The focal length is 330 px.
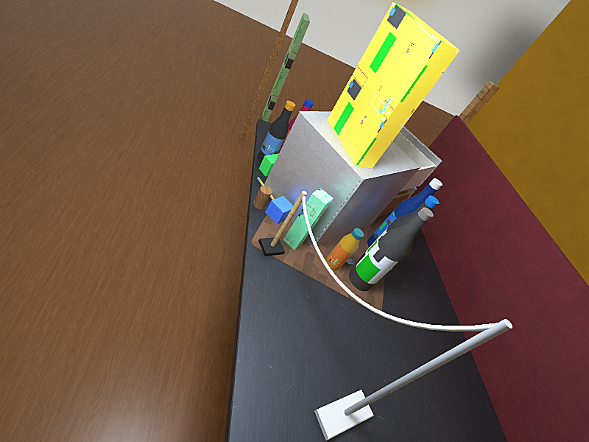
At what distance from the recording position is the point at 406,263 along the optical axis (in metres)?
1.14

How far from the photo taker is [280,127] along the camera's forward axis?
3.529 feet

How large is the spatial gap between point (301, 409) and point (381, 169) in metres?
0.60

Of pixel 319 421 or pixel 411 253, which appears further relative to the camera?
pixel 411 253

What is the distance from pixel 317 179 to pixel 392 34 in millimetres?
381

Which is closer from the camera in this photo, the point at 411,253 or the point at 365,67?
the point at 365,67

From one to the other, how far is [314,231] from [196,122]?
1843mm

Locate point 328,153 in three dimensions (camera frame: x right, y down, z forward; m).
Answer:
(0.089, -0.175, 0.868)

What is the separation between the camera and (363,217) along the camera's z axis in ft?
3.47

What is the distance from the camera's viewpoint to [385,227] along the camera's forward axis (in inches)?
41.19

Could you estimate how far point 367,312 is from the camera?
0.91m

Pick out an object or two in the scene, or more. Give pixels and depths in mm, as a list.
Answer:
- cylinder (262, 197): 975 mm
- cube (279, 209): 963 mm
- bottle (344, 250): 907 mm
- box (389, 84): 749 mm

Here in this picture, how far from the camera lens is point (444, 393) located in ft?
2.75

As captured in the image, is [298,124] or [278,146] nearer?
[298,124]

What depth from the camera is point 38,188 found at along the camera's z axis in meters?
1.57

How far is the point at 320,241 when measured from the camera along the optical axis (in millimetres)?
988

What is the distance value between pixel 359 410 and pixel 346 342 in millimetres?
157

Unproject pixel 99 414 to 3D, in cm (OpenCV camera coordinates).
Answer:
(-65.2, 64.7, 111.6)
